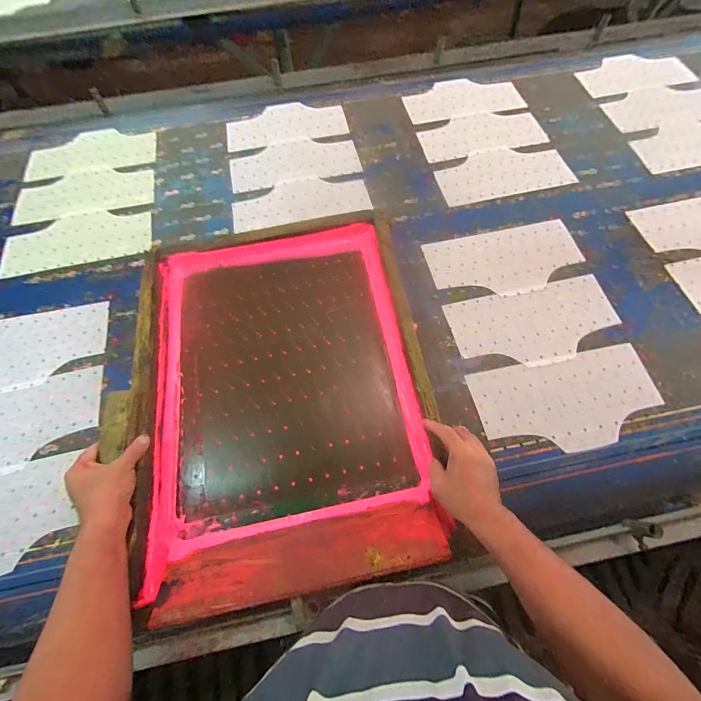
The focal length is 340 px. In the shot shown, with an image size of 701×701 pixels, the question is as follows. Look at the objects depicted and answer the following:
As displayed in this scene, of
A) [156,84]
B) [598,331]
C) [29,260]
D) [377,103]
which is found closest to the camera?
[598,331]

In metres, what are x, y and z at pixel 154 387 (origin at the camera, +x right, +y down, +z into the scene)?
(-0.361, 0.068, 0.627)

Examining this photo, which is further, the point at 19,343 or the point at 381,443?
the point at 19,343

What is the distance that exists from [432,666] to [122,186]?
112.8 centimetres

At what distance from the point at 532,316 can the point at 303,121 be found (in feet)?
2.640

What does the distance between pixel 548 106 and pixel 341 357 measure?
961mm

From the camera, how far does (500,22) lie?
1498mm

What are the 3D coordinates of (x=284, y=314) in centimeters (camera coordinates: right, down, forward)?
(-13.4, -7.5, 69.7)

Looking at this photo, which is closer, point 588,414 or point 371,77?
point 588,414

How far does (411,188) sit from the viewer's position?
842mm

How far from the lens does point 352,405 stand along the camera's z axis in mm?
624

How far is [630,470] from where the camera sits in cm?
58.7

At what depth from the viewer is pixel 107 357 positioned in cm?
67.8

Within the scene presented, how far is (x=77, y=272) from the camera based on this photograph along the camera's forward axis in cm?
77.0

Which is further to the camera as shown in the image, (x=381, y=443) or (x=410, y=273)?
(x=410, y=273)

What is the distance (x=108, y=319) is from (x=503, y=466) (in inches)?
32.36

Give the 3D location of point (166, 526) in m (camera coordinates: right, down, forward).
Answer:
(-0.294, 0.282, 0.544)

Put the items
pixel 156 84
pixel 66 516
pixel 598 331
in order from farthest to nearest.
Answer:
pixel 156 84, pixel 598 331, pixel 66 516

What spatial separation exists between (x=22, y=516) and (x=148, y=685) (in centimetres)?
33.9

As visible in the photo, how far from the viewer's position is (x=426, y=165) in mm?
874

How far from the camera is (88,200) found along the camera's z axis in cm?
86.3

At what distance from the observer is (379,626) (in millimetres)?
357

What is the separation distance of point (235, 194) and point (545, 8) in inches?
73.82
